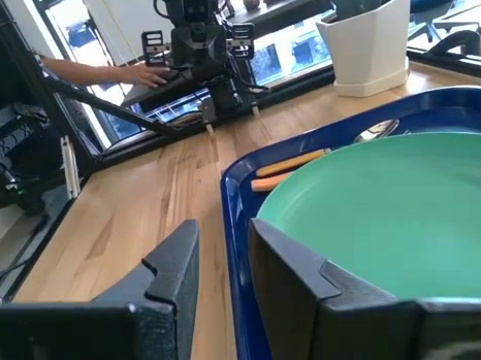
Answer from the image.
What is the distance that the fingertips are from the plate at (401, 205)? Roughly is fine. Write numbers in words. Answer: Twelve inches
